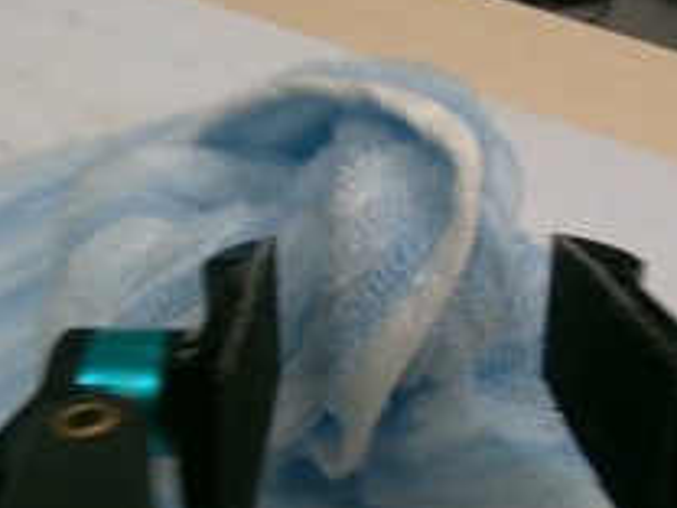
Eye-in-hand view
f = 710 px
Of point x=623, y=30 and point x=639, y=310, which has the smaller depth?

Point x=639, y=310

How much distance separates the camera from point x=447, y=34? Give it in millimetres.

257 millimeters

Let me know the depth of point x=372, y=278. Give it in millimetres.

106 millimeters

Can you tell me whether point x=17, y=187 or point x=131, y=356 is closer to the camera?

Point x=131, y=356

